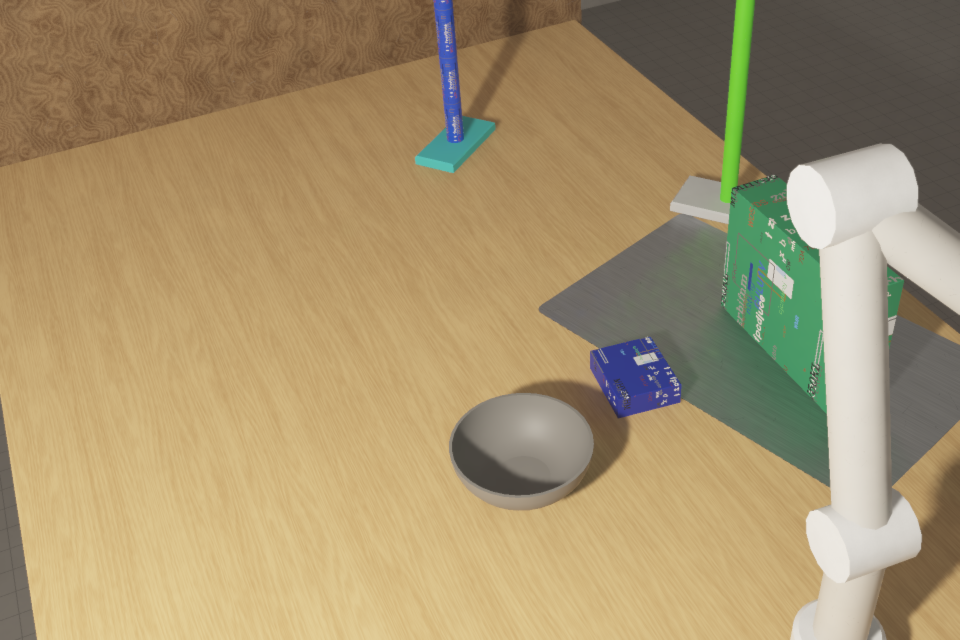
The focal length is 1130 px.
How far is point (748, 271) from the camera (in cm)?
122.3
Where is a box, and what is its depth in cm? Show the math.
Location: (635, 377)
Edge pixels: (600, 385), (670, 367)
Span in the image = √((670 - 600)² + (385 - 367)²) = 72 px
Real span ≈ 7.6 cm
Depth = focal length × real span / span in the image = 1130 × 7.6 / 72 = 119.3 cm
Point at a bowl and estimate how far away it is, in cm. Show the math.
Location: (521, 450)
Edge pixels: (449, 452), (592, 452)
Span in the image = 592 - 449 = 143 px
Real span ≈ 13.9 cm
Depth = focal length × real span / span in the image = 1130 × 13.9 / 143 = 109.8 cm
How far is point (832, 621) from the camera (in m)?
0.890
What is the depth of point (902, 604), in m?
0.981
